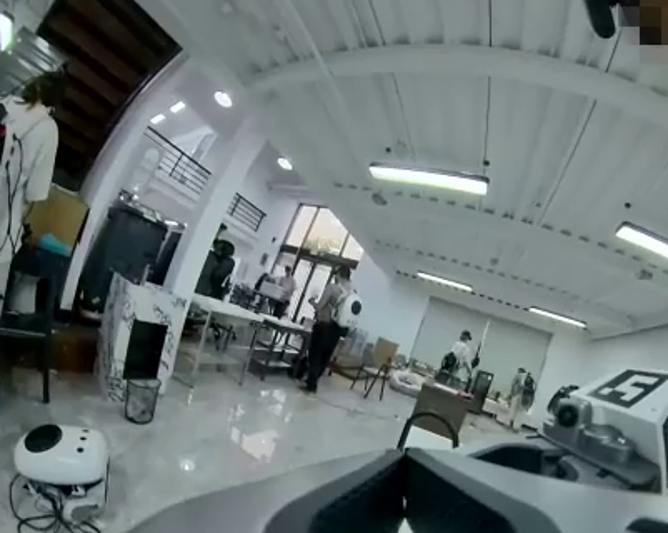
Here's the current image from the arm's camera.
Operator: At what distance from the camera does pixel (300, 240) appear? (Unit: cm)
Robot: 561.3 centimeters.
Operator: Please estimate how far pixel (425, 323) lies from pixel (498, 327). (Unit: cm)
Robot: 142.1 centimeters.
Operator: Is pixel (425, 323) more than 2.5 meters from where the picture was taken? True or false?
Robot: True.
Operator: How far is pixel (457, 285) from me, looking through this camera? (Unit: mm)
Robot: 4268 millimeters.
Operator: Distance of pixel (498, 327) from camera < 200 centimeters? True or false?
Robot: False.
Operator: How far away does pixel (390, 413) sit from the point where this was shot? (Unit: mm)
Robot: 3128 millimeters.
